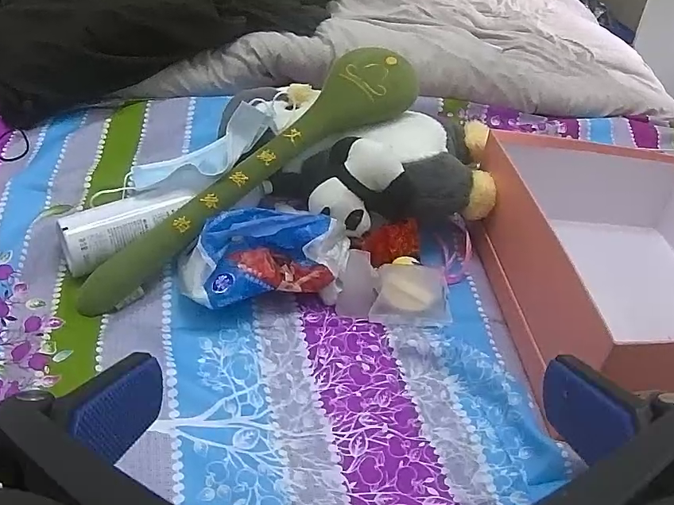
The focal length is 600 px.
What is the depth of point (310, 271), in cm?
54.0
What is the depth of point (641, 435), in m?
0.081
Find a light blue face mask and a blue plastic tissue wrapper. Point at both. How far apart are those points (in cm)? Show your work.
Light blue face mask: pixel (189, 172), depth ≈ 56.9 cm
Blue plastic tissue wrapper: pixel (251, 251), depth ≈ 52.6 cm
Difference across the image ≈ 10.2 cm
Depth difference = 56.9 − 52.6 = 4.3 cm
Straight-line distance = √(difference across the image² + depth difference²) = √(10.2² + 4.3²) = 11.1 cm
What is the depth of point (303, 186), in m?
0.652
